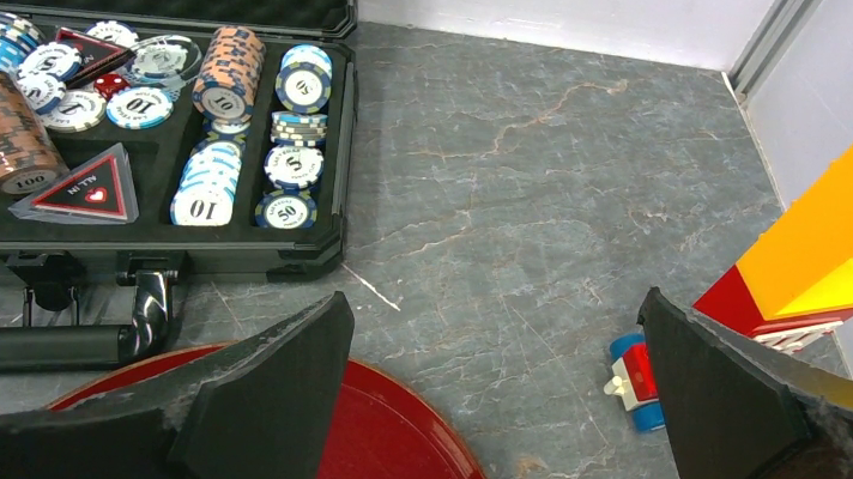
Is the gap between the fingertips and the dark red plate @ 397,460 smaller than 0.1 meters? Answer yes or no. No.
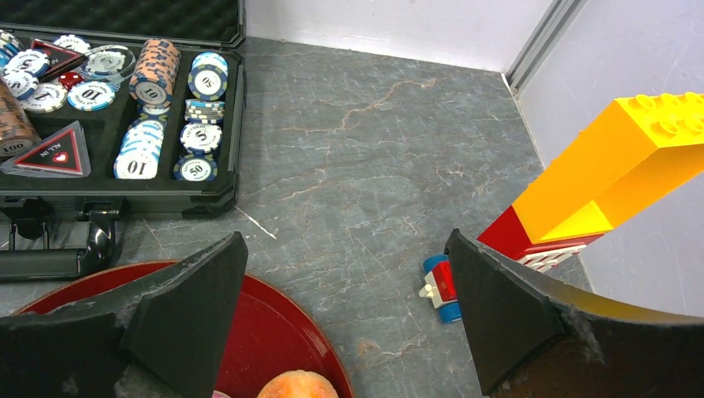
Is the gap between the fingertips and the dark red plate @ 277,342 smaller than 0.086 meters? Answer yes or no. No.
